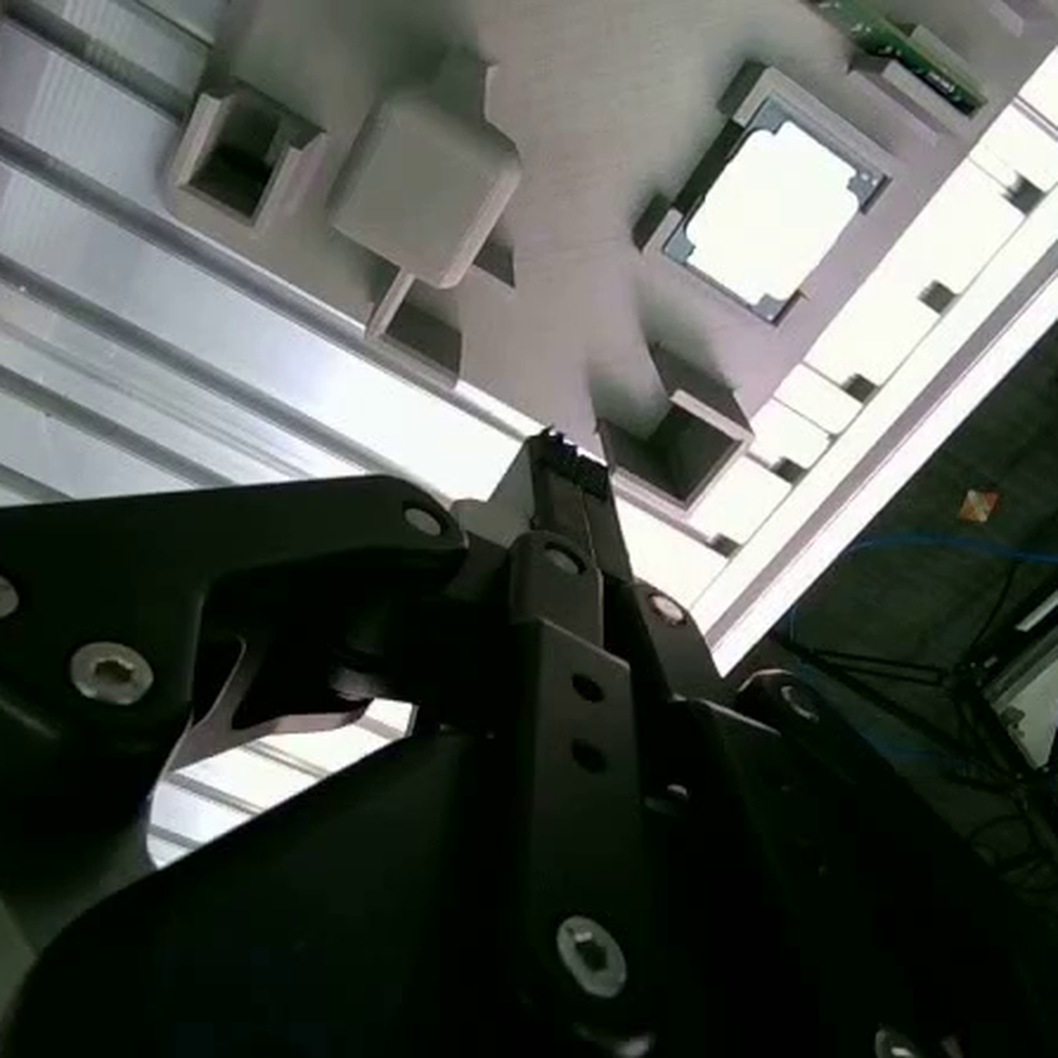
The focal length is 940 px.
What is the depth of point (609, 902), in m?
0.071
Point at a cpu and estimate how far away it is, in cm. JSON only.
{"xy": [779, 211], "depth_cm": 29.0}
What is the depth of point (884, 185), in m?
0.287
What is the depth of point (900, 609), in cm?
137.2
